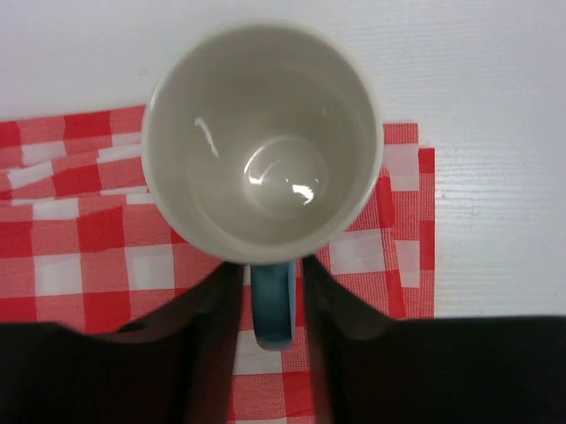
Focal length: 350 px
1. Suppose a camera move to centre the cloth at (93, 258) is too large. Which side of centre will the cloth at (93, 258) end up on, right or left?
right
2. With x increasing rightward, is the step dx from the cloth at (93, 258) to the image centre positive?
yes
